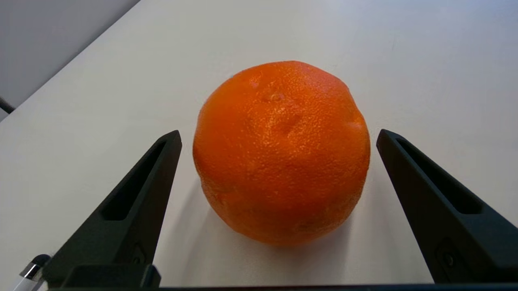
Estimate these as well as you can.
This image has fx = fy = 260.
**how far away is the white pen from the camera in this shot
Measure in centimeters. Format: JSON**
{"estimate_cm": 12.7}

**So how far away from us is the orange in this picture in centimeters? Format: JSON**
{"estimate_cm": 8.1}

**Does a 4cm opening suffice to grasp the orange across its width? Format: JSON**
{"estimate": false}

